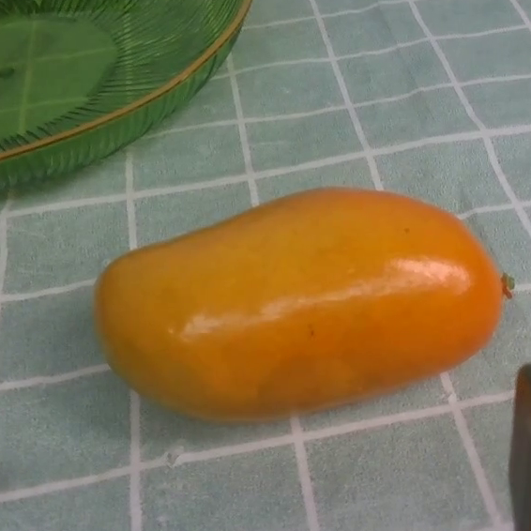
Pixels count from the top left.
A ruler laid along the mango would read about 0.111 meters.
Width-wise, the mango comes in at 0.062 meters.
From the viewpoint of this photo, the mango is 0.226 meters away.
